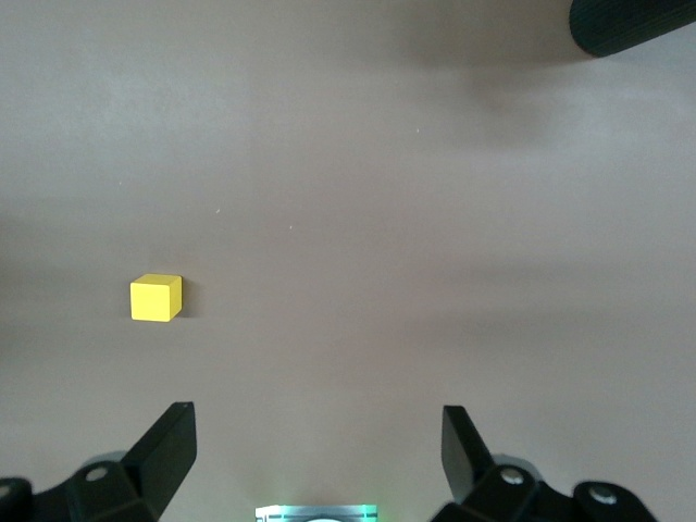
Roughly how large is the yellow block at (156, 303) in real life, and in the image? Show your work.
Physical size ≈ 6.5 cm
Edges: (156, 274), (156, 321)
Apparent size = 321 - 274 = 47 px
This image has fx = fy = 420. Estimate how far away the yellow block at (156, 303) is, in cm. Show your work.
Depth = focal length * physical size / apparent size = 420 * 6.5 / 47 = 58.1 cm
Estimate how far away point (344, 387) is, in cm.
62.8
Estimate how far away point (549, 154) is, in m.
0.561
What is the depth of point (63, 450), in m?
0.636
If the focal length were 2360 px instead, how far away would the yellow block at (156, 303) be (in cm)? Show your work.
Depth = focal length * physical size / apparent size = 2360 * 6.5 / 47 = 326.4 cm
